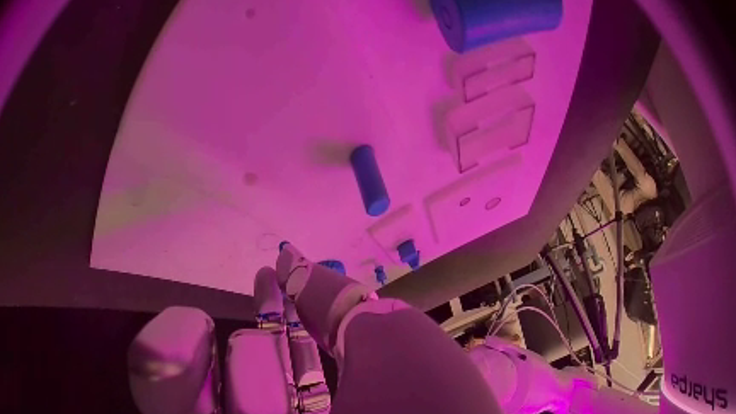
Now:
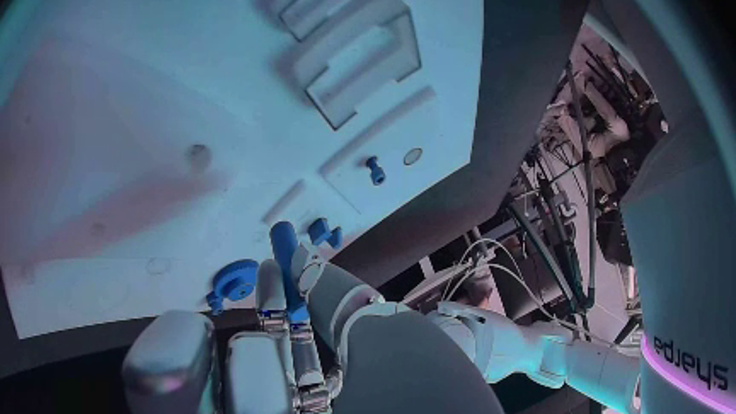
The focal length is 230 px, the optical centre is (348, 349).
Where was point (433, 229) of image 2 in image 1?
[481, 268]
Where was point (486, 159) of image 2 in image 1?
[537, 213]
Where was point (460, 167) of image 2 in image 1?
[520, 217]
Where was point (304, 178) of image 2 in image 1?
[412, 202]
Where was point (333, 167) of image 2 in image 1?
[437, 199]
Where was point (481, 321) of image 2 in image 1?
[522, 358]
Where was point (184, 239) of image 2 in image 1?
[302, 224]
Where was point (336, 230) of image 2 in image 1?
[418, 253]
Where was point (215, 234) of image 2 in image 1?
[327, 229]
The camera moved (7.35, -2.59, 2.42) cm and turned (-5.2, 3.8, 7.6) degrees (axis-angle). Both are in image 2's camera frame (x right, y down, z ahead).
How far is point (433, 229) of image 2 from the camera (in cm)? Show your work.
In image 1: (481, 268)
Lens distortion: too large to triangulate
Depth ≈ 46.9 cm
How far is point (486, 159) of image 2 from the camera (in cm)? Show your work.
In image 1: (537, 213)
Lens distortion: too large to triangulate
Depth ≈ 26.8 cm
